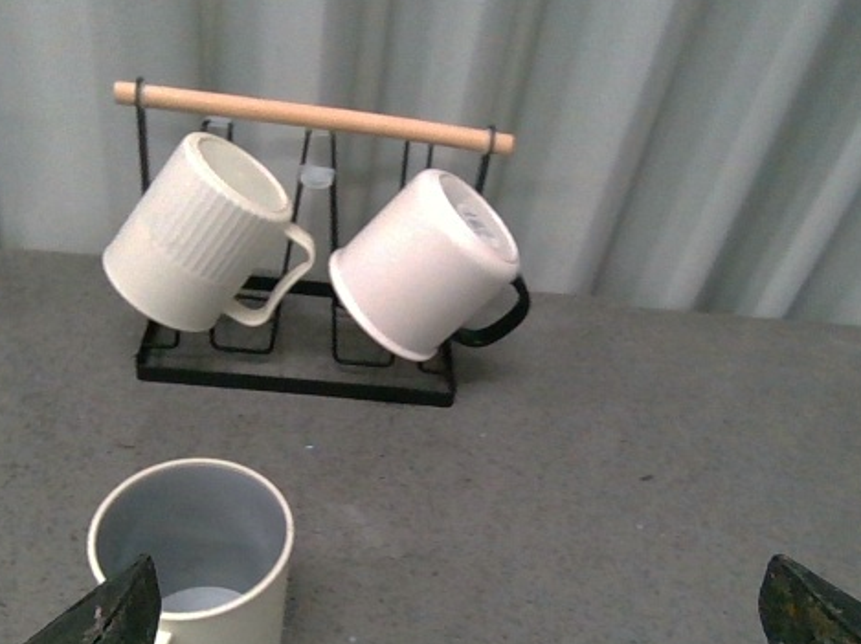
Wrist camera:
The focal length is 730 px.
How far apart are the fingertips and the cup near (212, 521)?
A. 41 cm
B. 27 cm
C. 17 cm
D. 11 cm
B
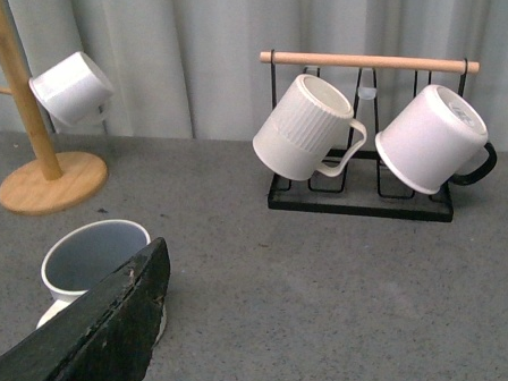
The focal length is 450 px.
How far apart are the fingertips and the cup near (312, 113)?
A. 9 cm
B. 37 cm
C. 19 cm
D. 5 cm
B
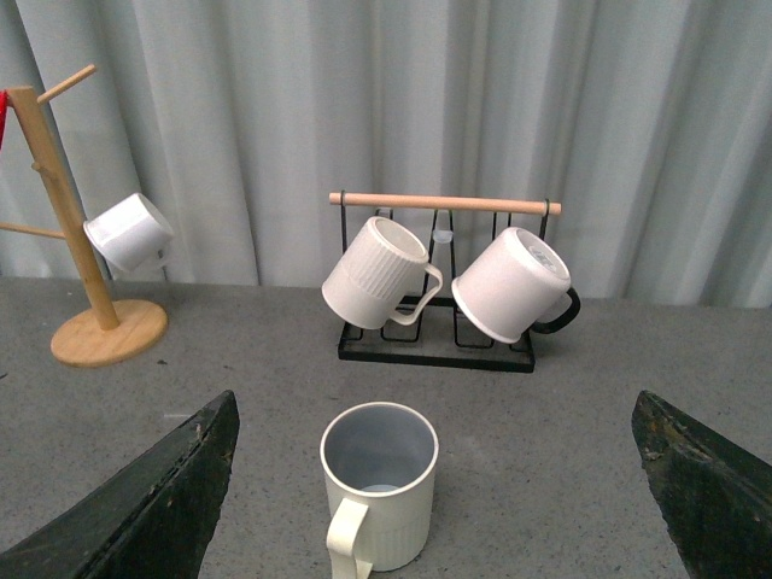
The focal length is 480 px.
How far apart are the fingertips and the cup near (379, 451)?
A. 31 cm
B. 46 cm
A
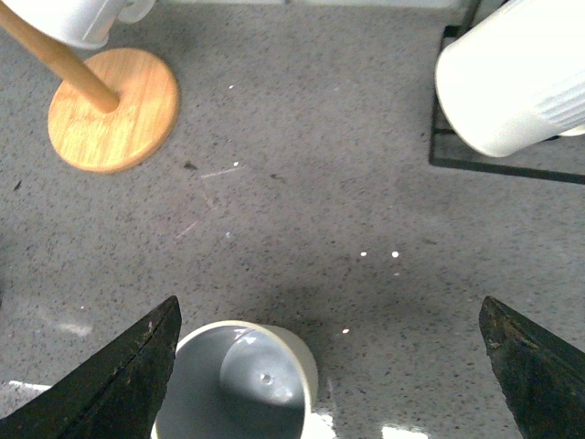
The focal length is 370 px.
How far apart are the fingertips and the cup near (79, 23)?
A. 38 cm
B. 15 cm
C. 23 cm
C
